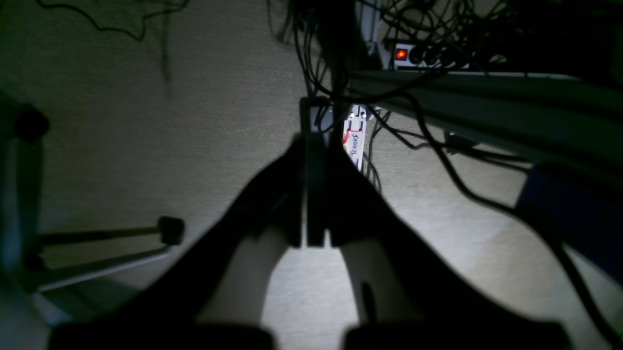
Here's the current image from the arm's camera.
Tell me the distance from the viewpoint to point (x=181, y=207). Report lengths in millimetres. approx. 680 millimetres
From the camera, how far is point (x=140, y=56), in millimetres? approx. 562 millimetres
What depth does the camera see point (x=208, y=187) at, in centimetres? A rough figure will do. approx. 67 centimetres
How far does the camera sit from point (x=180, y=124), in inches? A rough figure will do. approx. 24 inches
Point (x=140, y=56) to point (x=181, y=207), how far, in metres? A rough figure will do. approx. 0.36 metres
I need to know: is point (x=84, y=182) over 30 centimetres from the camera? yep
